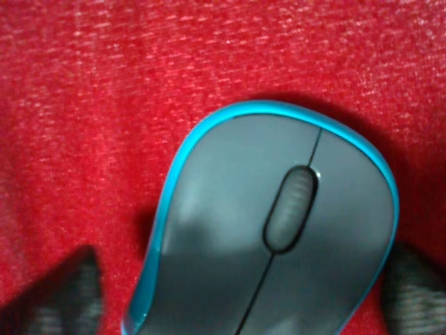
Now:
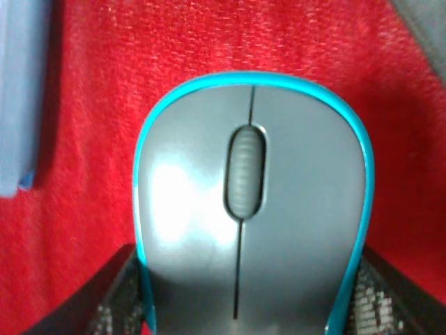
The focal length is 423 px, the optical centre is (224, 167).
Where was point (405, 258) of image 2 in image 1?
out of view
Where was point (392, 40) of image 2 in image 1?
out of view
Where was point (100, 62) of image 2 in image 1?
out of view
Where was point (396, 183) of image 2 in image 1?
out of view
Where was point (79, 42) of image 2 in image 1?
out of view
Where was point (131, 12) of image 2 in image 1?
out of view
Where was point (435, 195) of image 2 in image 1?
out of view
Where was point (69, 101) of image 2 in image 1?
out of view
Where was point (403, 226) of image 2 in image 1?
out of view
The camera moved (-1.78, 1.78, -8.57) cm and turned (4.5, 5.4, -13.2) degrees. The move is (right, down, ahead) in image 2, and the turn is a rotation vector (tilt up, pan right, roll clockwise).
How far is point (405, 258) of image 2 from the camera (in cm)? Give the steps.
Same point in image 1: out of view, so can't triangulate
Depth by eye ≈ 20.8 cm
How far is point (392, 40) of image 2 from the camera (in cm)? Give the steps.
Same point in image 1: out of view, so can't triangulate
Depth by eye ≈ 17.9 cm
